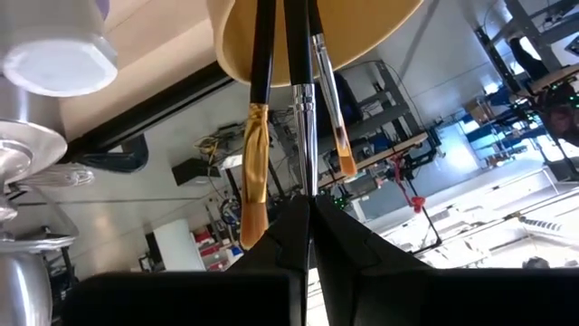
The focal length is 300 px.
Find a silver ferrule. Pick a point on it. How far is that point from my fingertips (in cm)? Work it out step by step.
Where the fingertips would meet: pixel (316, 210), depth ≈ 10.9 cm
Silver ferrule: pixel (304, 95), depth ≈ 9.9 cm
Ahead = object depth - fingertip depth = 9.9 - 10.9 = -1.0 cm
Right of the fingertips ≈ -0.5 cm
Down from the fingertips ≈ -4.0 cm
Distance = √(ahead² + right² + down²) = √((-1.0)² + (-0.5)² + (-4.0)²) = 4.2 cm
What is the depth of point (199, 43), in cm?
24.4
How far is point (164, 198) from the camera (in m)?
4.043
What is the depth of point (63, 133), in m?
0.234
